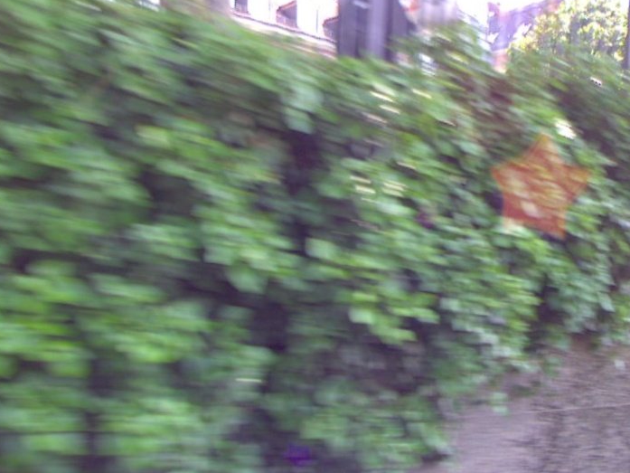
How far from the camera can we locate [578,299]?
12.5ft

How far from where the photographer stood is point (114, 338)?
8.42ft

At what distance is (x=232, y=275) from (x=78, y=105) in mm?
656

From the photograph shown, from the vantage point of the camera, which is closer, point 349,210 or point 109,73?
point 109,73

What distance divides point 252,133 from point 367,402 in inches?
44.0

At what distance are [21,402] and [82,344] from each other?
27 centimetres

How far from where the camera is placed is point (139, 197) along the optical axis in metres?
2.91

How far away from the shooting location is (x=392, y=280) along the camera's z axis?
302cm

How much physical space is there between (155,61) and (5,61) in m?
0.42

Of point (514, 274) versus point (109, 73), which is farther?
point (514, 274)

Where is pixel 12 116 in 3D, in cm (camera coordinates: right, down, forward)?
(-86, -32, 265)

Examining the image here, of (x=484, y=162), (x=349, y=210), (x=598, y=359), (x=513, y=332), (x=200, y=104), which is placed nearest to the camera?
(x=200, y=104)

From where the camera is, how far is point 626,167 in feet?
14.0

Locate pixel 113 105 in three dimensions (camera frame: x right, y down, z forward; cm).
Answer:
(-61, -38, 283)

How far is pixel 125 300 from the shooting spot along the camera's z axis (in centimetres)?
256

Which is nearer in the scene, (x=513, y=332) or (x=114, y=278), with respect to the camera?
(x=114, y=278)

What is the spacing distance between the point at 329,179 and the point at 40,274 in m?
1.02

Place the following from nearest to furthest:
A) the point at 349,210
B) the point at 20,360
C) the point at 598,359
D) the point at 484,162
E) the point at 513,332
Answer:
the point at 20,360 → the point at 349,210 → the point at 513,332 → the point at 484,162 → the point at 598,359

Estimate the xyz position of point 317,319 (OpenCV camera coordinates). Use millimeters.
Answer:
(11, 271, 2998)

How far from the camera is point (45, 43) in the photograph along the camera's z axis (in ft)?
8.72

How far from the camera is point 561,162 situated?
12.7 ft

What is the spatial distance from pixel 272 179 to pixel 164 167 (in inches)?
30.7

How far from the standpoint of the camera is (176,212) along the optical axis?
2.82 metres
